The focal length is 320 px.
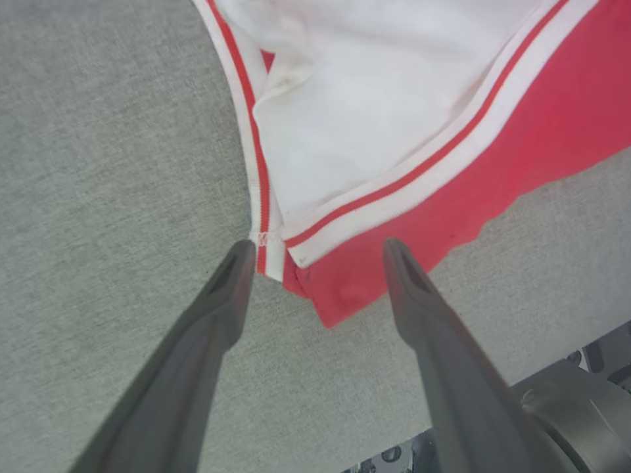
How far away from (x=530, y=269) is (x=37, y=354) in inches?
9.37

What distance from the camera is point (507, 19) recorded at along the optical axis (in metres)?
0.122

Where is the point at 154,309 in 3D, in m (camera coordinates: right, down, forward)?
(-0.069, 0.031, 0.142)

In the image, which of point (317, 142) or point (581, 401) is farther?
point (581, 401)

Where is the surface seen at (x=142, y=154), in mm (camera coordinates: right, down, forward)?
(-69, -33, 130)

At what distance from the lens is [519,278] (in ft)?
0.537

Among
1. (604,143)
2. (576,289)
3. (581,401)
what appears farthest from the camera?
(581,401)

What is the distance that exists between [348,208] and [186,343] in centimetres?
8.2

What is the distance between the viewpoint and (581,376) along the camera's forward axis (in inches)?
14.13

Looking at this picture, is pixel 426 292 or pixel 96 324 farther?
pixel 96 324

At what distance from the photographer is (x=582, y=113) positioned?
5.54 inches

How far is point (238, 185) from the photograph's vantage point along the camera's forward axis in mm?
136

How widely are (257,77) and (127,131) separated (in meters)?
0.056

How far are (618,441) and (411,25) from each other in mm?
414

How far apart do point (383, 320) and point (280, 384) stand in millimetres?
59

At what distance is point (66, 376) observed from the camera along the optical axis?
0.143m

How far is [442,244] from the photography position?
0.150 meters

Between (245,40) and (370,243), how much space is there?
3.74 inches

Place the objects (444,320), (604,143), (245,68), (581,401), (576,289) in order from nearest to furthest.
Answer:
1. (444,320)
2. (245,68)
3. (604,143)
4. (576,289)
5. (581,401)

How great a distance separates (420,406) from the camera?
7.03 inches

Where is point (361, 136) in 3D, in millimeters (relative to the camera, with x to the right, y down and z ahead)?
(19, -41, 129)

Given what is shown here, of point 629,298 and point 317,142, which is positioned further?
point 629,298

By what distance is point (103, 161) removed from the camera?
0.129 m
